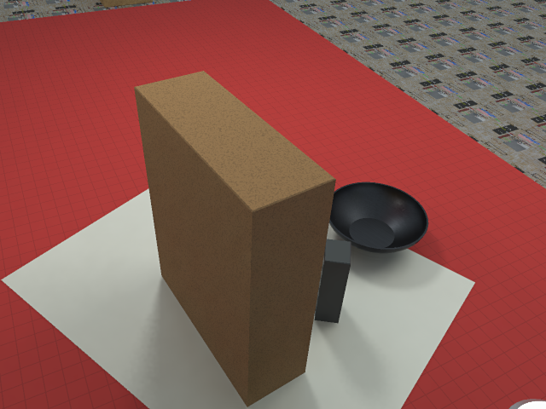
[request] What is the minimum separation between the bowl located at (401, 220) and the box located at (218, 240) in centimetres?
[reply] 12.6 cm
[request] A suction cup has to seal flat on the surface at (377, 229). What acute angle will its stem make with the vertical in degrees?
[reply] 0°
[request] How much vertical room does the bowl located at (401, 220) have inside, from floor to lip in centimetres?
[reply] 3.4 cm
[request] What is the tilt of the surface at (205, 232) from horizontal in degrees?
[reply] 90°
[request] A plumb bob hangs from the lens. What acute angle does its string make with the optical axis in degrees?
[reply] 50°
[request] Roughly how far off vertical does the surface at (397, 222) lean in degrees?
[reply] 55°
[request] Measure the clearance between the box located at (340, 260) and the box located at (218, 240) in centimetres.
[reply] 4.6 cm
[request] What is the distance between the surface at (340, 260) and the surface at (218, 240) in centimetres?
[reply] 15.0 cm
